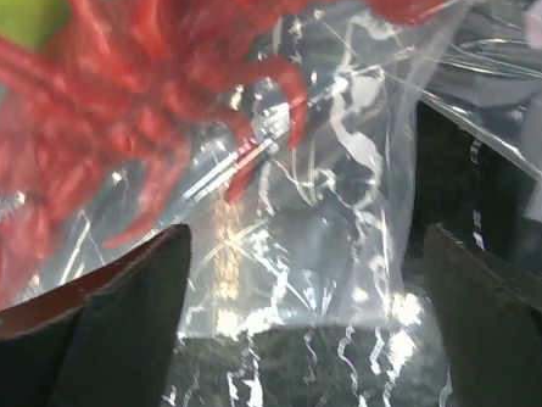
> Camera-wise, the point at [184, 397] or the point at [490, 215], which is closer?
point at [490, 215]
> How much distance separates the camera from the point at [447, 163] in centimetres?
20.9
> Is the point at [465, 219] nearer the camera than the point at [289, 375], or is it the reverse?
point at [465, 219]
